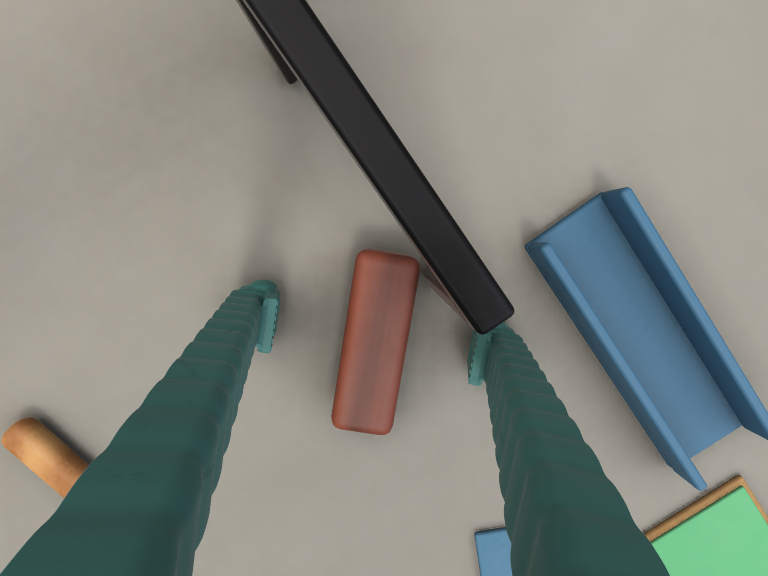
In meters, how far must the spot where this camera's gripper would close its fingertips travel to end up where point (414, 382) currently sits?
0.055

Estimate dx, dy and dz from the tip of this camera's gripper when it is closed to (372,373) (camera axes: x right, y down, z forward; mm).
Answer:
(-1, 27, -28)

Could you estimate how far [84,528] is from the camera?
0.064 meters

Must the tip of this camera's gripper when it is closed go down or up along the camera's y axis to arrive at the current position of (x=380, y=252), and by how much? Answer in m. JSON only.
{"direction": "up", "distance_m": 0.055}

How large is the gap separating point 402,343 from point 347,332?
0.126 feet

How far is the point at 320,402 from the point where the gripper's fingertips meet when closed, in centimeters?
7.5

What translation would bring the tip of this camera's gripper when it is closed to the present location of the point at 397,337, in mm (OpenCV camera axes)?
(16, 2, -31)

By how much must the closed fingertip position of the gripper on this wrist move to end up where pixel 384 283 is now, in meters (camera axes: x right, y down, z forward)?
(0.007, -0.034, -0.036)

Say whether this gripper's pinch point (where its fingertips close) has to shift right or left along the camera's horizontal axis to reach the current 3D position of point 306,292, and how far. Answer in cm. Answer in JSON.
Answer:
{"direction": "left", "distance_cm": 5.2}

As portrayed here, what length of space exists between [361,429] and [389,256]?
4.83 inches

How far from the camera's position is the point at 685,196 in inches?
11.72

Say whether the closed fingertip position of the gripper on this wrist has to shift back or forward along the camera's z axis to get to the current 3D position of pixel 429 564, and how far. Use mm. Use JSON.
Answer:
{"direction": "forward", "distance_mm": 34}

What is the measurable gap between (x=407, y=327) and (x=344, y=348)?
4.6 centimetres

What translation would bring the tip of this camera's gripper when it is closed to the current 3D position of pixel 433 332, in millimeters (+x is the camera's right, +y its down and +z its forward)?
(45, 3, 8)

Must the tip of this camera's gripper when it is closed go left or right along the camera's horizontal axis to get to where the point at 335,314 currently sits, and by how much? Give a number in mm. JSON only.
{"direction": "left", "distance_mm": 31}

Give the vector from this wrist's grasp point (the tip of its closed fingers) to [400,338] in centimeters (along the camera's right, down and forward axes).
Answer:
(1.8, 0.3, -3.1)

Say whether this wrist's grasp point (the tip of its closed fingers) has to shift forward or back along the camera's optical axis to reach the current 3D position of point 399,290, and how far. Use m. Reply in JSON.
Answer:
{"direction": "back", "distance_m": 0.035}

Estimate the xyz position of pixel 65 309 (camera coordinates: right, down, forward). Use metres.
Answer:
(-0.243, 0.016, 0.303)

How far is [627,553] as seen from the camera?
3.10 inches

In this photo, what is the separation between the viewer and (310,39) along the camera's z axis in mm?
142
